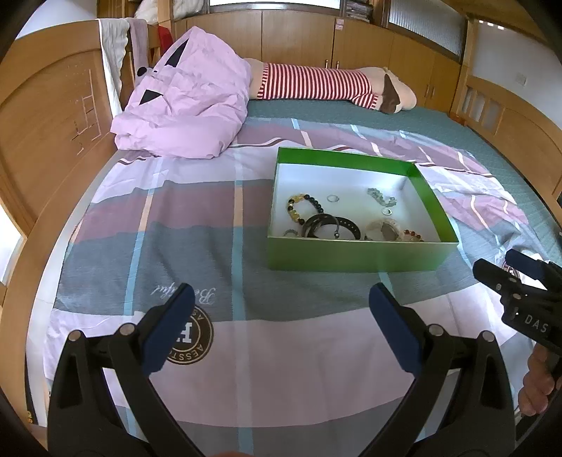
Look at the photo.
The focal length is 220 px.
> What distance is the spot at pixel (326, 325) from the camera at?
About 24 centimetres.
> how far between the pink quilt at (190, 105) and the spot at pixel (400, 194)
About 54 centimetres.
> Estimate depth: the striped plush toy.
About 80 centimetres.
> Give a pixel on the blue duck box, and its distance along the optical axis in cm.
This photo doesn't show any blue duck box.
